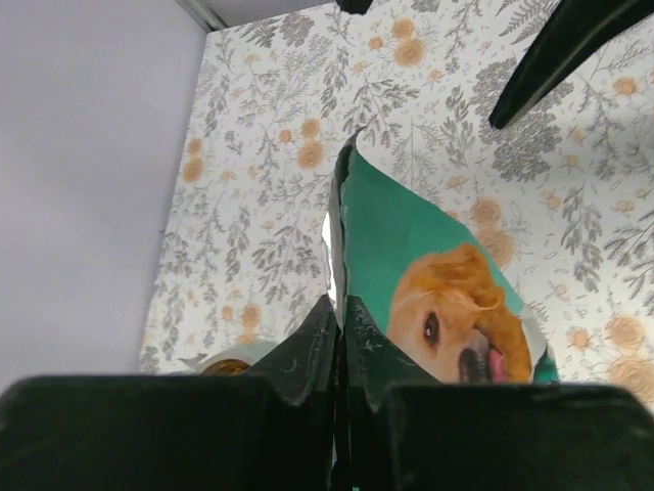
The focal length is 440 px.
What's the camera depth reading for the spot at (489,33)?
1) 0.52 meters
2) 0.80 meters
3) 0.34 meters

1)

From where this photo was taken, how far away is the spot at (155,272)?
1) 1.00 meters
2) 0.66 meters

2)

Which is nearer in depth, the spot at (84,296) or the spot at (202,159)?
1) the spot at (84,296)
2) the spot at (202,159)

1)

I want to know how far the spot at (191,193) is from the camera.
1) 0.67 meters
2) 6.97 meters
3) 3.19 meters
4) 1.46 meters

1)

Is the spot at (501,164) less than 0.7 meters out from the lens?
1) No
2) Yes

2)

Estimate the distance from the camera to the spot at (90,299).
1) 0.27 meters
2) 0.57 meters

2)

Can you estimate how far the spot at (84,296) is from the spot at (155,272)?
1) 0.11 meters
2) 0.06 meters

1)

